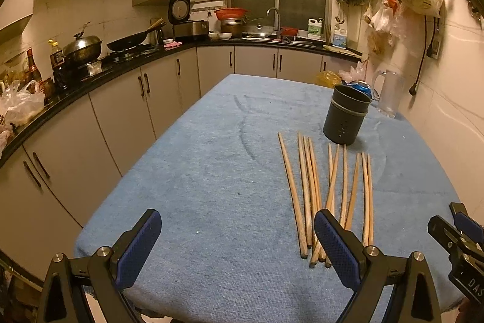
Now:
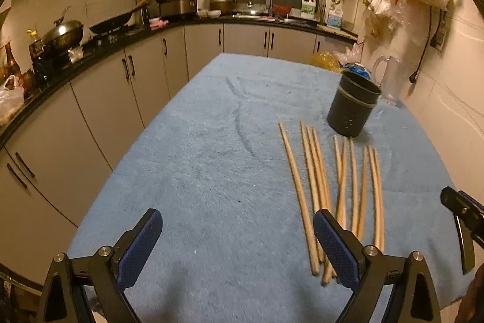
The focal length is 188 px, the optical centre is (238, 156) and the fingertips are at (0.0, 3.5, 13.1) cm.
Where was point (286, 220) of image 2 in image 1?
[280, 210]
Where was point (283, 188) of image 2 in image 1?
[278, 184]
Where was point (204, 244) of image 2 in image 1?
[207, 226]
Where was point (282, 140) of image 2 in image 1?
[280, 147]
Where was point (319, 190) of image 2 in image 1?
[311, 188]
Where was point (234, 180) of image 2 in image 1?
[236, 177]
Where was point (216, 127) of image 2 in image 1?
[224, 136]
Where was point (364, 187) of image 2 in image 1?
[354, 187]
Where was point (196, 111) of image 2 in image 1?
[206, 123]
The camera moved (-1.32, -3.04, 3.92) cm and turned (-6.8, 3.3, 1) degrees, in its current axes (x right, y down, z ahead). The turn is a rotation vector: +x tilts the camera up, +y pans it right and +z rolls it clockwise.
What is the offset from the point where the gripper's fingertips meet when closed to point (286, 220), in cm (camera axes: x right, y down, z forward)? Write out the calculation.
Same point in image 1: (280, 210)
Lens distortion: small
With the camera's turn undone = (280, 210) rotated by (6.8, -3.3, -1) degrees = (269, 185)
Parallax in y = 185 - 220 = -35 px
Pixels from centre = 185 - 156 = 29 px
Depth = (focal length · move down - pixels from centre · move ahead) / parallax = (188 · (-3.04) - 29 · 3.92) / (-35) = (-571.52 - 113.68) / (-35) = -685.2 / (-35) = 19.6 cm
Right of the camera ≈ 5.3 cm
Down from the camera ≈ 7.1 cm
From the fingertips = (right, down, depth) - fingertips = (5.3, 7.1, 19.6) - (0.0, 3.5, 13.1) = (5.3, 3.6, 6.5) cm
Between the fingers? no
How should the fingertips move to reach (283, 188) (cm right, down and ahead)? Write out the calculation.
Same point in image 1: (278, 184)
Lens distortion: small
With the camera's turn undone = (278, 184) rotated by (6.8, -3.3, -1) degrees = (267, 161)
Parallax in y = 161 - 188 = -27 px
Pixels from centre = 161 - 156 = 5 px
Depth = (focal length · move down - pixels from centre · move ahead) / parallax = (188 · (-3.04) - 5 · 3.92) / (-27) = (-571.52 - 19.6) / (-27) = -591.12 / (-27) = 21.9 cm
Right of the camera = (x - centre x) · depth / focal length = (283 - 238) · 21.9 / 188 = 5.2 cm
Down from the camera = (y - centre y) · depth / focal length = (188 - 156) · 21.9 / 188 = 3.7 cm
From the fingertips = (right, down, depth) - fingertips = (5.2, 3.7, 21.9) - (0.0, 3.5, 13.1) = (5.2, 0.2, 8.8) cm
Between the fingers? no
